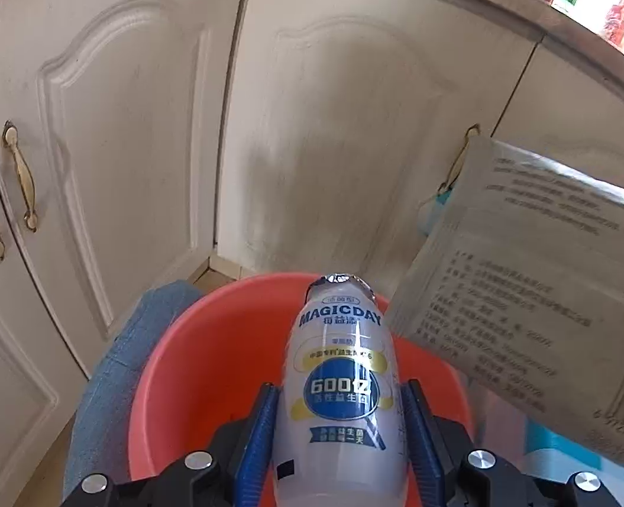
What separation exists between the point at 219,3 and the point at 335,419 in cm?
55.5

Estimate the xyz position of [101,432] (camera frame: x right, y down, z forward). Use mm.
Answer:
(-137, 107, 181)

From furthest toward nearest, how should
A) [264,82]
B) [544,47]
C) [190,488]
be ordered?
[264,82]
[544,47]
[190,488]

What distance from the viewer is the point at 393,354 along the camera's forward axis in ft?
0.396

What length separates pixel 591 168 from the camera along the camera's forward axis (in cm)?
39.8

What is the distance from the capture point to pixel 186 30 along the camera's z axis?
409 mm

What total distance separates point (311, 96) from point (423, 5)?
0.726 feet

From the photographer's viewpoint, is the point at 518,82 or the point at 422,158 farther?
the point at 422,158

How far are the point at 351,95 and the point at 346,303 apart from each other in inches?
17.85

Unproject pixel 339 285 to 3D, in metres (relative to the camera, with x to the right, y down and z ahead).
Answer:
(0.011, 0.012, 0.139)

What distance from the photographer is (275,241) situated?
0.730 m

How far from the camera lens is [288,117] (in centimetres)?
56.3

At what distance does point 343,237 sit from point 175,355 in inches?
19.02

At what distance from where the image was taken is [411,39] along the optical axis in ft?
1.377

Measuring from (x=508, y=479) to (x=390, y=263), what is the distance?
0.599m

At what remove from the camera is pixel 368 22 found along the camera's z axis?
0.427 meters

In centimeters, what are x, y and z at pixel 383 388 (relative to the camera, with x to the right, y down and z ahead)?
(2.1, 4.0, 10.0)

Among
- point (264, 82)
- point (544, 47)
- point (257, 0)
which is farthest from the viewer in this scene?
point (264, 82)

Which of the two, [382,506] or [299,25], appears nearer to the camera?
[382,506]

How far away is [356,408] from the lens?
91mm

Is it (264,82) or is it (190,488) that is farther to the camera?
(264,82)

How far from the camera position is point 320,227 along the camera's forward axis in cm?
66.6

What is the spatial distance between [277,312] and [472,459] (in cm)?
22.0
